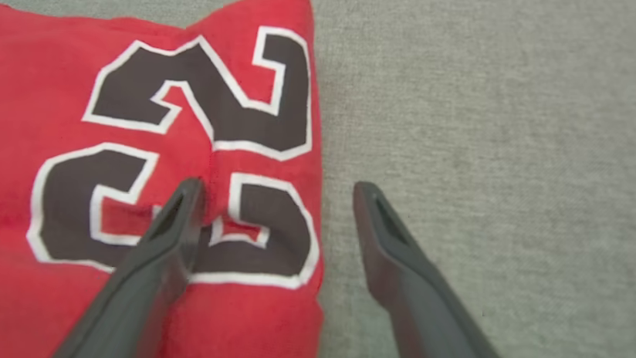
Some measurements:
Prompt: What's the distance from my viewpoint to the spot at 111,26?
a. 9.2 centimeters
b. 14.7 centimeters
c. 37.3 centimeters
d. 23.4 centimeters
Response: b

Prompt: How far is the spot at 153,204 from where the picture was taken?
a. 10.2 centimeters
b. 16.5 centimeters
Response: a

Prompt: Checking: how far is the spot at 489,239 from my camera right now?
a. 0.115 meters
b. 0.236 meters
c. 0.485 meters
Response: a

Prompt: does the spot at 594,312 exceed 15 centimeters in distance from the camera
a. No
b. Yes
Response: a

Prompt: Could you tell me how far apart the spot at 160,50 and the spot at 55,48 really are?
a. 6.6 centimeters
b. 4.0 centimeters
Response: b

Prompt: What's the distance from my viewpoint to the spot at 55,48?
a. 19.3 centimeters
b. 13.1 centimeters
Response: b

